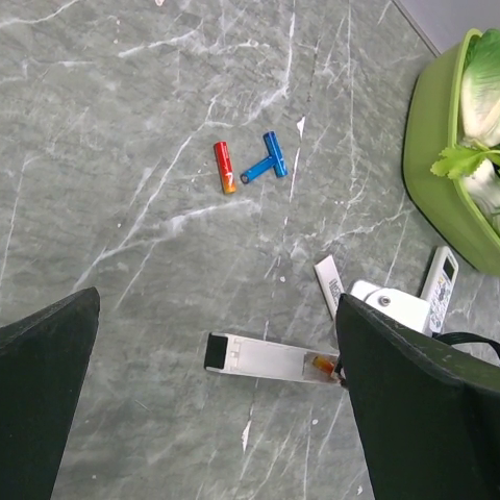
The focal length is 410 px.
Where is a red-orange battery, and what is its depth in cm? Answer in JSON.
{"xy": [221, 146], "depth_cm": 34.2}
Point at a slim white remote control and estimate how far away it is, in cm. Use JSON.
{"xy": [439, 285], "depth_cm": 53.3}
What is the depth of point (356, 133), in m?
0.483
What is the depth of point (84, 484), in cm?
25.5
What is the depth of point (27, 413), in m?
0.098
